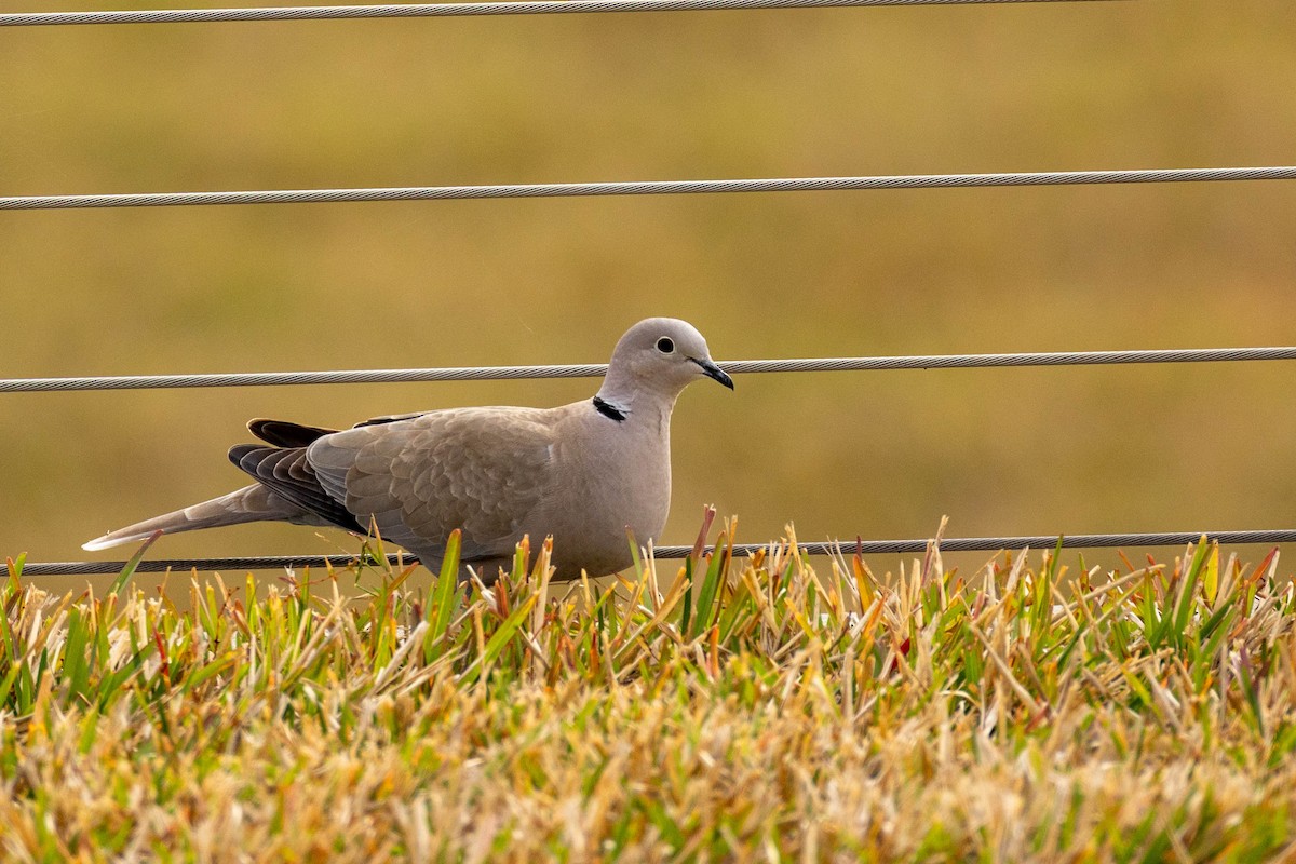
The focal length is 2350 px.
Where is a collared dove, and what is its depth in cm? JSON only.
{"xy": [482, 468], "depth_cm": 109.8}
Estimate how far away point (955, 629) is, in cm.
89.5
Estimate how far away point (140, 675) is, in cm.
84.9
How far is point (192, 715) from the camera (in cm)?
81.3
